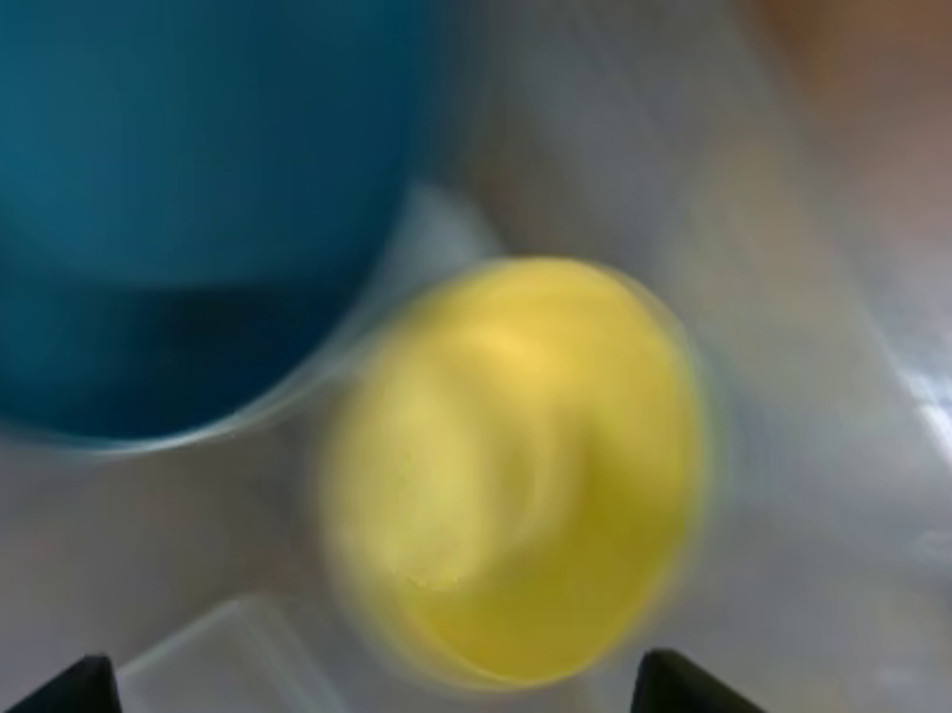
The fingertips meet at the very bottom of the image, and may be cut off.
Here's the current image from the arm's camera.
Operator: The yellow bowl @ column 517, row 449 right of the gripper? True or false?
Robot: true
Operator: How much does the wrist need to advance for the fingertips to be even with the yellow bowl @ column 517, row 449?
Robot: 5.9 inches
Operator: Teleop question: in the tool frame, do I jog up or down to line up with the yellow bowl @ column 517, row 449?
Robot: down
